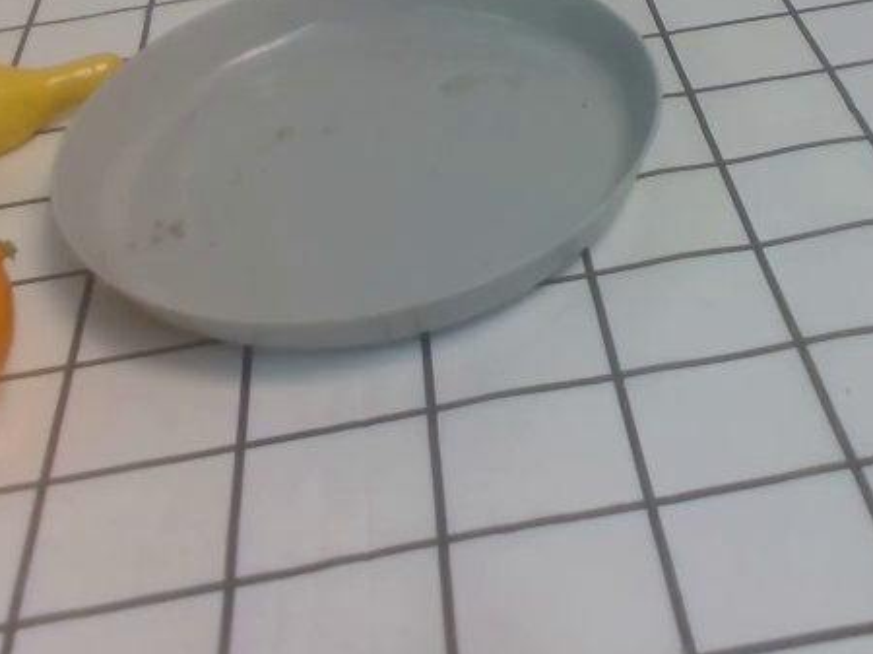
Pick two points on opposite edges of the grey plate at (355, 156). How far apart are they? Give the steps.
Physical span ≈ 19.3 cm
Edges: (59, 223), (657, 90)
Span in pixels = √((657 - 59)² + (223 - 90)²) = 613 px
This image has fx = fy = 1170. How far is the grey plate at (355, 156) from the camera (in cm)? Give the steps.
Distance = focal length · physical span / span in pixels = 1170 · 19.3 / 613 = 36.8 cm
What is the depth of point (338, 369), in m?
0.33
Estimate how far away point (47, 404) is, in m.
0.33
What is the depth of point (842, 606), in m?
0.26
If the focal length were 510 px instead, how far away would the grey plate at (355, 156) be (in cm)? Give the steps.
Distance = focal length · physical span / span in pixels = 510 · 19.3 / 613 = 16.1 cm
